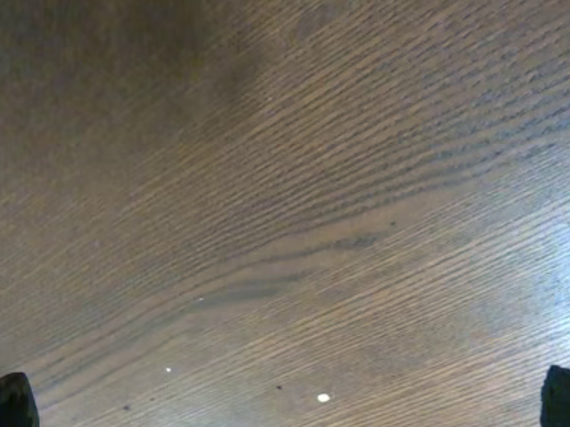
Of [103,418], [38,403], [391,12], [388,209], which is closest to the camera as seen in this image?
[38,403]

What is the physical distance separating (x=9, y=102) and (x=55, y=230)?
0.063 meters

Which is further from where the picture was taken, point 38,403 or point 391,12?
point 391,12

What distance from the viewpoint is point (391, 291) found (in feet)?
0.716

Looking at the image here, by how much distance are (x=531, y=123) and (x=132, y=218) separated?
17.4 centimetres

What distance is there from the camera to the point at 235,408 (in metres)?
0.249

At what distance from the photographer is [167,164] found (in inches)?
8.59

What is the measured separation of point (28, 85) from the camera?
21.9 cm

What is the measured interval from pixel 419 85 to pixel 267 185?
7.4 centimetres

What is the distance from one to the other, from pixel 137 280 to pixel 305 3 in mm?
147

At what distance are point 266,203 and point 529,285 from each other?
117 mm

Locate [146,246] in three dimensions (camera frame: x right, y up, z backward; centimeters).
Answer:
(-6.6, -1.6, -23.2)

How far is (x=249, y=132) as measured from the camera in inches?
8.21

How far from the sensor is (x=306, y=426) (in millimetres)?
245

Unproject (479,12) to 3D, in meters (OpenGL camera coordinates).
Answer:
(0.071, 0.074, -0.182)

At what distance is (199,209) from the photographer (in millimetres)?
222

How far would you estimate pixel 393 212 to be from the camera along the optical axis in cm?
20.8

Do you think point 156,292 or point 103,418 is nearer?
point 156,292

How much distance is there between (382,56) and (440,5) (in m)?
0.027

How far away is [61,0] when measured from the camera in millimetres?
206

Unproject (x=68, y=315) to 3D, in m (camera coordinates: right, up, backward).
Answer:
(-0.112, -0.053, -0.251)

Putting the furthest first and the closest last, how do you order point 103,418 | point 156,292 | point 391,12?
point 103,418 → point 156,292 → point 391,12

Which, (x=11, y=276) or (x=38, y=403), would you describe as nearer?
(x=38, y=403)
